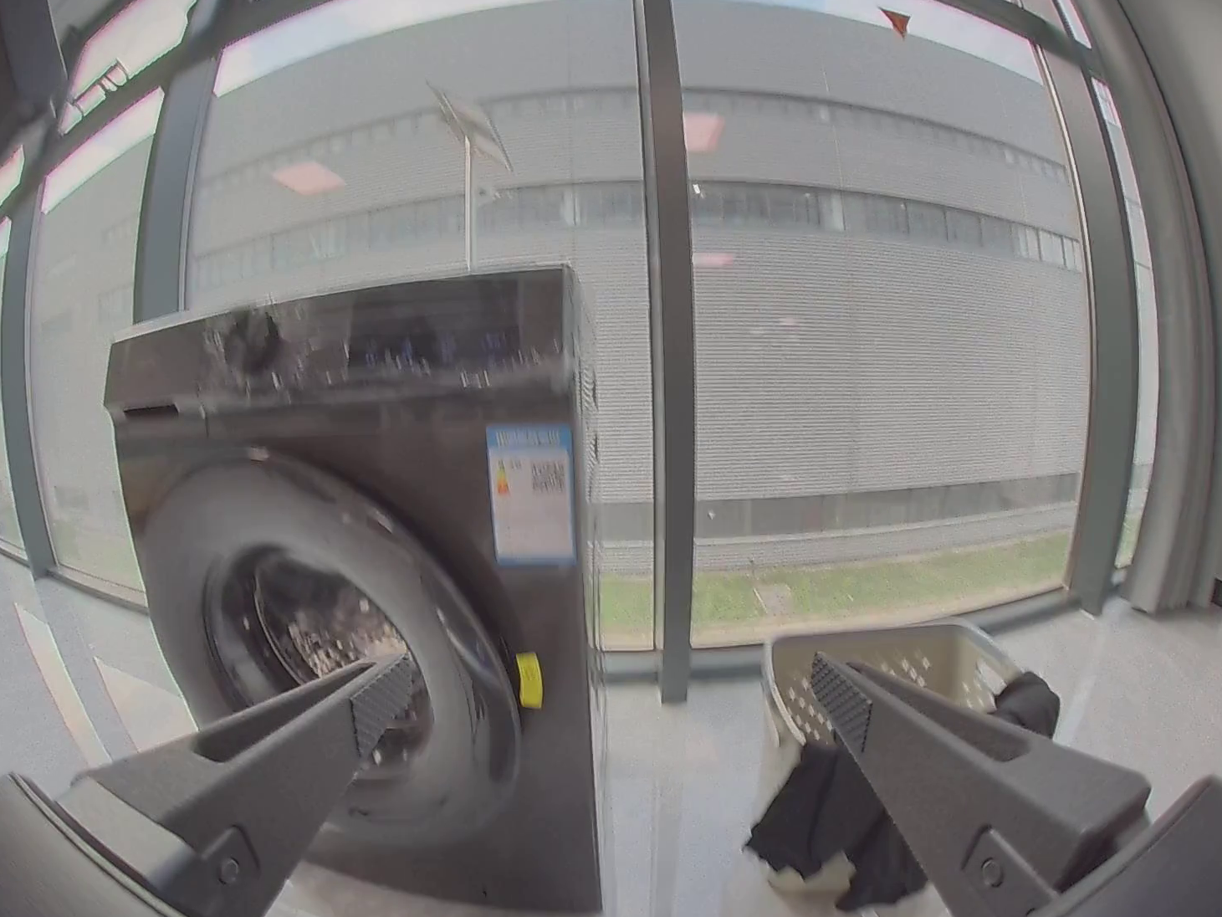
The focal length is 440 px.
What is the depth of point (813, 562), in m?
1.028
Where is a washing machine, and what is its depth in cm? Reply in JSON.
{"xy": [361, 473], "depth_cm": 33.8}
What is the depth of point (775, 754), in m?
0.464
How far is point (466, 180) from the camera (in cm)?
91.4
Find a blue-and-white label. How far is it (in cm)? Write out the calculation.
Location: (529, 459)
Edge pixels: (528, 425), (533, 563)
Size in pixels = sqrt((533 - 528)**2 + (563 - 425)**2) = 138 px
True size ~ 11.2 cm
Depth = focal length * true size / size in pixels = 440 * 11.2 / 138 = 35.7 cm
